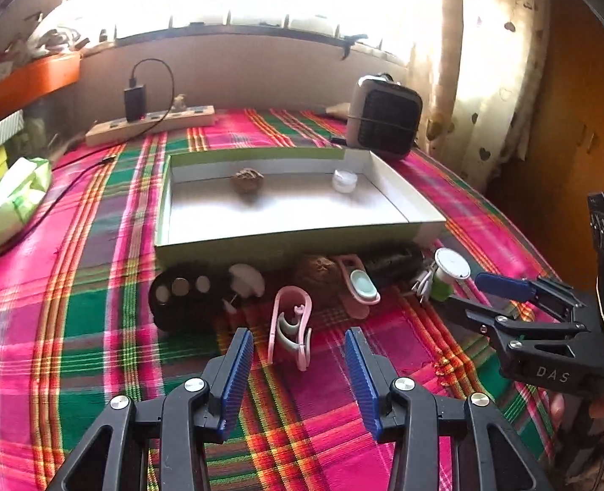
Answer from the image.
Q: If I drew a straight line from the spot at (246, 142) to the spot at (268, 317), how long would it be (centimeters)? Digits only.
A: 29.7
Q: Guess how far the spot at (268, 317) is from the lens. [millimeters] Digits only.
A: 156
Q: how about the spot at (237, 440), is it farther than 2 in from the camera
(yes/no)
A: Yes
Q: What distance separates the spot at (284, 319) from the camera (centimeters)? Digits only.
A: 14.3
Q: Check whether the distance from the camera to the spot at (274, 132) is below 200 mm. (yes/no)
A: No
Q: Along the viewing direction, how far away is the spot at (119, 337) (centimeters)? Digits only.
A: 12.5
